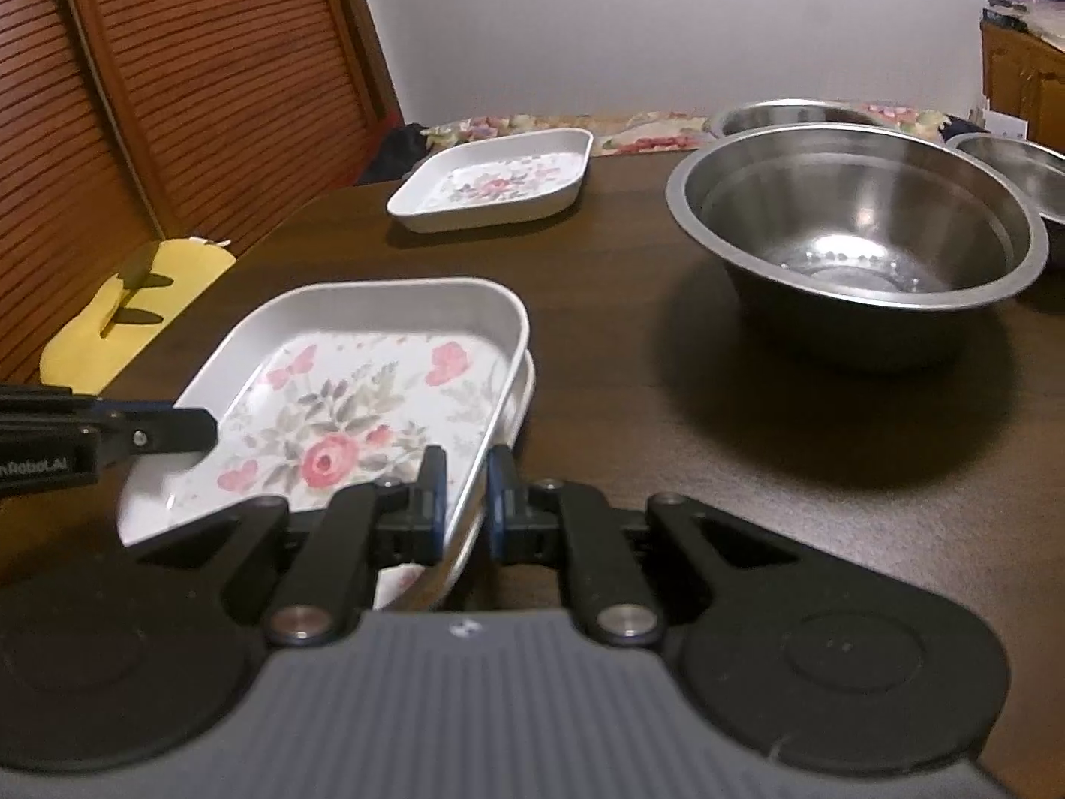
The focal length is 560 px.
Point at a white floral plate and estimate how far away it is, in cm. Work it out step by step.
Location: (521, 176)
Endpoints: (389, 199), (586, 167)
Size in the image = √((586 - 389)² + (199 - 167)²) = 200 px
Actual size ≈ 15.8 cm
Distance from the camera = focal length · actual size / size in the image = 560 · 15.8 / 200 = 44.2 cm
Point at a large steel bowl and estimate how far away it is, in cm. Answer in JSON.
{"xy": [867, 243], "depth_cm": 23.8}
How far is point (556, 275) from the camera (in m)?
0.308
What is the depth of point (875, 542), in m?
0.131
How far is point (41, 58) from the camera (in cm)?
61.8
